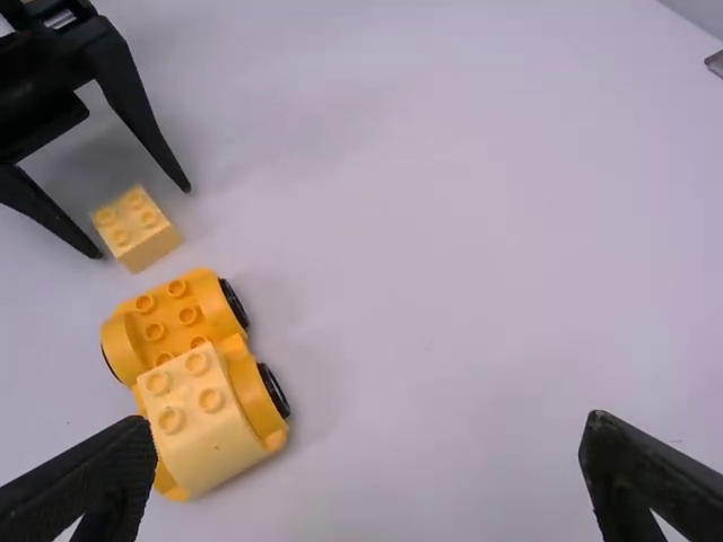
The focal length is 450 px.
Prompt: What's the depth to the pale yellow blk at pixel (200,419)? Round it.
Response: Looks like 17 centimetres.

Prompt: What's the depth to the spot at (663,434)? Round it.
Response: Looks like 20 centimetres.

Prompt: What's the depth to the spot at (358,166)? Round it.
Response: Looks like 27 centimetres.

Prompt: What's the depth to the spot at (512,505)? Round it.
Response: Looks like 18 centimetres.

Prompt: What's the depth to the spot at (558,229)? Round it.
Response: Looks like 24 centimetres.

